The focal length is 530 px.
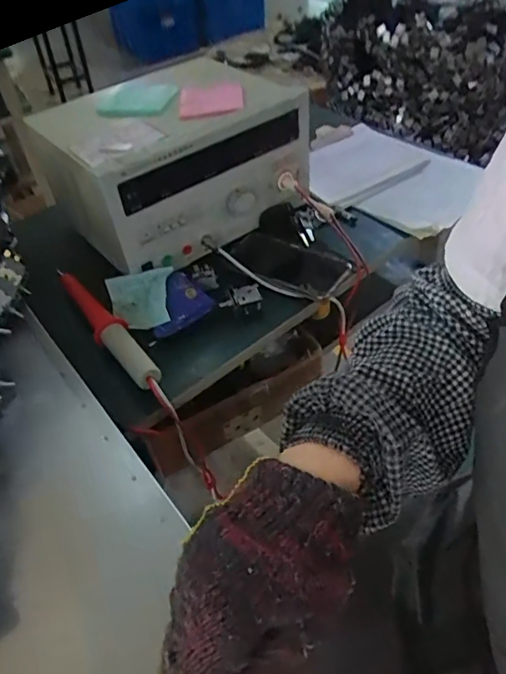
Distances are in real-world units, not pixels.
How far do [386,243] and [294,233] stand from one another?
0.139 m

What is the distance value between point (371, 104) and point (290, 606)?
217.7 cm

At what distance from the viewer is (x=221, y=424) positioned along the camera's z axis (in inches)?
28.16

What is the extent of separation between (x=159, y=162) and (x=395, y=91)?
172.2cm

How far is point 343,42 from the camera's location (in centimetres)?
213.2

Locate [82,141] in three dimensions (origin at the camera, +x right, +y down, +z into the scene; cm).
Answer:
(-21.2, -24.3, 65.8)

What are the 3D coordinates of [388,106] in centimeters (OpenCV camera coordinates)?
(52.8, -89.9, 206.8)

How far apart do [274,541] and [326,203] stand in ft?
2.094

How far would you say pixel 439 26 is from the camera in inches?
77.07

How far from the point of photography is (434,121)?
77.86 inches

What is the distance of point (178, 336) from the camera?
664 millimetres

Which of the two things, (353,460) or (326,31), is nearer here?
(353,460)

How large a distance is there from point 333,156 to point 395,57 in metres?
1.394

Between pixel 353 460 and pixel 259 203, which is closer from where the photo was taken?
pixel 353 460

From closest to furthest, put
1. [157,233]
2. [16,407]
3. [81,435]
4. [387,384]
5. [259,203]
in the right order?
[387,384] → [16,407] → [81,435] → [157,233] → [259,203]

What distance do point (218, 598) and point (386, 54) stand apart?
7.239 ft

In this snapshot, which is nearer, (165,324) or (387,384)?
(387,384)

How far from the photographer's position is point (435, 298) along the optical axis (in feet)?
1.182

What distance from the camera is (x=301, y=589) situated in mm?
253

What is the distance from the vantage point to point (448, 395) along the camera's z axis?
1.135ft

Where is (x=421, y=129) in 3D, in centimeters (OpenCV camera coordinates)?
(63.6, -78.5, 200.8)

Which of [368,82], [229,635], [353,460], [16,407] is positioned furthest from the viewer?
[368,82]

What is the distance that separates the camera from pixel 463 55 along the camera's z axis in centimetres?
190.0
